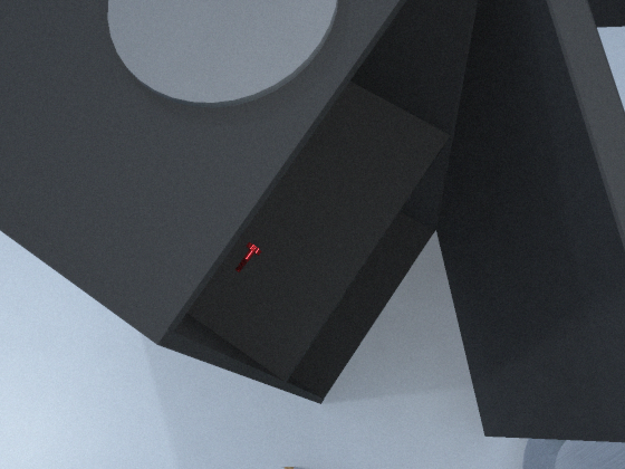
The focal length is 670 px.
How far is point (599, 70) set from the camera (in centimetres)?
24.1

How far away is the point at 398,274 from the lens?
740 millimetres

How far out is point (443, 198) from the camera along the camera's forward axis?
63.8 centimetres

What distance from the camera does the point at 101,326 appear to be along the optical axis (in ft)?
2.536

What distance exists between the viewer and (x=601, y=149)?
233 mm

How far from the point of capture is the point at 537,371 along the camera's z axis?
15.19 inches

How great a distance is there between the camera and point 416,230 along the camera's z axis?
2.465 ft

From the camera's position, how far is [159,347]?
757 millimetres

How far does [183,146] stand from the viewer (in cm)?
25.4
